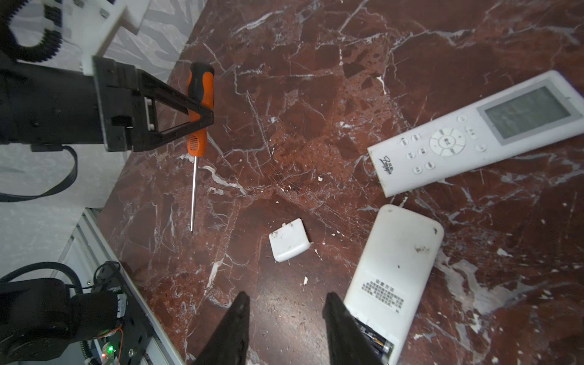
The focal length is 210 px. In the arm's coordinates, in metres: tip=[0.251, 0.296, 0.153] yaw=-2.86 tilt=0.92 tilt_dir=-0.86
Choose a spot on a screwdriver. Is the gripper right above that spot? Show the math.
Screwdriver: at (199, 94)
Going straight down, the gripper lands at: (348, 278)
Gap right in the image: about -0.122 m
Gap up in the image: about 0.183 m
Image right, in the arm's axes = (cos(yaw), sin(yaw)) = (cos(-2.86), sin(-2.86)) = (-0.961, -0.278)
Image up, in the arm's axes = (-sin(yaw), cos(yaw)) = (0.278, -0.961)
Move = gap right * image right + gap up * image up = -0.122 * (-0.961, -0.278) + 0.183 * (0.278, -0.961) = (0.168, -0.142) m
Target = tip + move = (0.251, 0.296) + (0.168, -0.142) = (0.419, 0.154) m
Distance to move = sqrt(0.168^2 + (-0.142)^2) = 0.220 m
Lined up (within 0.02 m)? 0.220 >= 0.02, so no
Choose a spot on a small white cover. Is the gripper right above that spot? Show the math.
Small white cover: at (289, 240)
Going straight down, the gripper lands at: (348, 278)
Gap right in the image: about -0.065 m
Gap up in the image: about 0.039 m
Image right, in the arm's axes = (cos(yaw), sin(yaw)) = (cos(-2.86), sin(-2.86)) = (-0.961, -0.278)
Image up, in the arm's axes = (-sin(yaw), cos(yaw)) = (0.278, -0.961)
Move = gap right * image right + gap up * image up = -0.065 * (-0.961, -0.278) + 0.039 * (0.278, -0.961) = (0.073, -0.019) m
Target = tip + move = (0.251, 0.296) + (0.073, -0.019) = (0.324, 0.277) m
Distance to move = sqrt(0.073^2 + (-0.019)^2) = 0.075 m
Lined up (within 0.02 m)? 0.075 >= 0.02, so no
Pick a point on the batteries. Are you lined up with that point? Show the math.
Batteries: at (377, 343)
Going straight down, the gripper lands at: (348, 278)
Gap right in the image: about 0.023 m
Gap up in the image: about -0.047 m
Image right, in the arm's axes = (cos(yaw), sin(yaw)) = (cos(-2.86), sin(-2.86)) = (-0.961, -0.278)
Image up, in the arm's axes = (-sin(yaw), cos(yaw)) = (0.278, -0.961)
Move = gap right * image right + gap up * image up = 0.023 * (-0.961, -0.278) + (-0.047) * (0.278, -0.961) = (-0.035, 0.039) m
Target = tip + move = (0.251, 0.296) + (-0.035, 0.039) = (0.216, 0.335) m
Distance to move = sqrt((-0.035)^2 + 0.039^2) = 0.052 m
Lined up (within 0.02 m)? 0.052 >= 0.02, so no
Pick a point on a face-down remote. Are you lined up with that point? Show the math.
Face-down remote: at (394, 268)
Going straight down, the gripper lands at: (348, 278)
Gap right in the image: about 0.046 m
Gap up in the image: about 0.011 m
Image right, in the arm's axes = (cos(yaw), sin(yaw)) = (cos(-2.86), sin(-2.86)) = (-0.961, -0.278)
Image up, in the arm's axes = (-sin(yaw), cos(yaw)) = (0.278, -0.961)
Move = gap right * image right + gap up * image up = 0.046 * (-0.961, -0.278) + 0.011 * (0.278, -0.961) = (-0.041, -0.023) m
Target = tip + move = (0.251, 0.296) + (-0.041, -0.023) = (0.210, 0.273) m
Distance to move = sqrt((-0.041)^2 + (-0.023)^2) = 0.047 m
Lined up (within 0.02 m)? 0.047 >= 0.02, so no
